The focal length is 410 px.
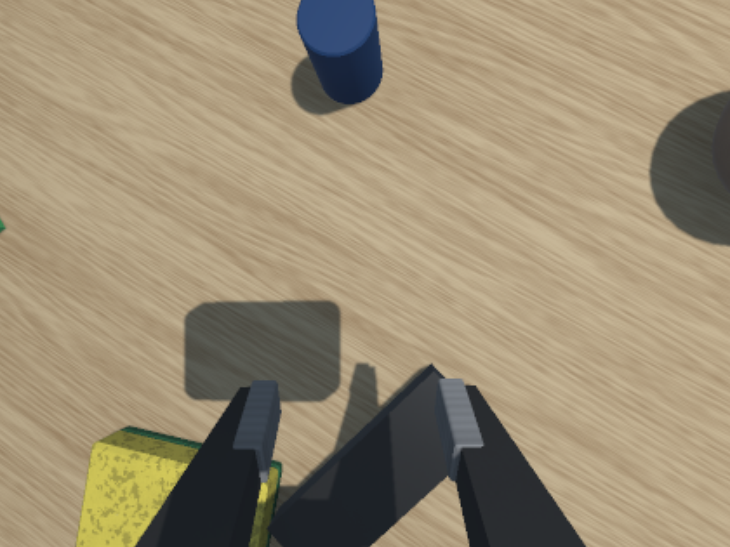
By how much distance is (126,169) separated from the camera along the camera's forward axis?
0.706 feet

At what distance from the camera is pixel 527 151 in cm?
19.4

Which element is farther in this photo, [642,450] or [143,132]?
[143,132]

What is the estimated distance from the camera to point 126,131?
21.6 centimetres

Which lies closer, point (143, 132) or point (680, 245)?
point (680, 245)

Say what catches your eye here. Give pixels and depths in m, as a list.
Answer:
- sponge (138, 492): 0.183 m
- block (365, 485): 0.179 m
- cylinder (341, 39): 0.160 m

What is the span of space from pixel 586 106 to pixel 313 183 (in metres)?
0.130

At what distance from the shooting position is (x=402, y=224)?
0.653ft

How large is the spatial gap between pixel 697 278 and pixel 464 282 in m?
0.100

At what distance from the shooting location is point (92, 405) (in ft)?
0.701

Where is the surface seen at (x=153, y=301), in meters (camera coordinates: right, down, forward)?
(-0.109, 0.015, 0.212)

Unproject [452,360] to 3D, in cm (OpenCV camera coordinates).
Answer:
(4.1, 4.1, 19.5)

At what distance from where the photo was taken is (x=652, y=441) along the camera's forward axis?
0.605 feet

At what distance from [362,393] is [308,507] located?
0.055 m

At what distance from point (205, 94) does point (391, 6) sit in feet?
0.333

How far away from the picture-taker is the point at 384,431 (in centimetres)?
17.9

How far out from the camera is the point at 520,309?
0.192 metres
